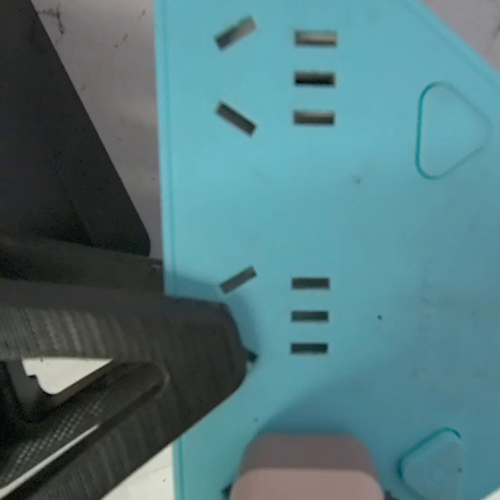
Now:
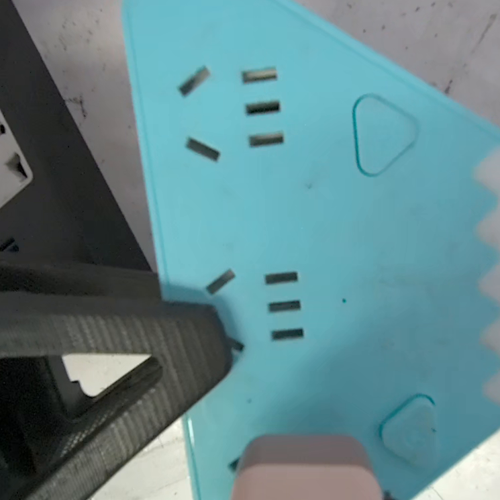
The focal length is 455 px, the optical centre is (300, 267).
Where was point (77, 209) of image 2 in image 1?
[51, 138]
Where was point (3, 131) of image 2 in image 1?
out of view
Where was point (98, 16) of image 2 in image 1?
out of view
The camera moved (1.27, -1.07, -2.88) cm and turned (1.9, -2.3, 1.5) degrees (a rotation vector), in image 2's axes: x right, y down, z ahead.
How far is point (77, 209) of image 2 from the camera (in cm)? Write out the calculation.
Match in image 1: (51, 138)
Lens distortion: small, but non-square pixels can throw off triangulation
Depth ≈ 18.2 cm
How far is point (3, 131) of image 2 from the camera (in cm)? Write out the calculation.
Match in image 1: out of view, so can't triangulate
Depth ≈ 18.2 cm
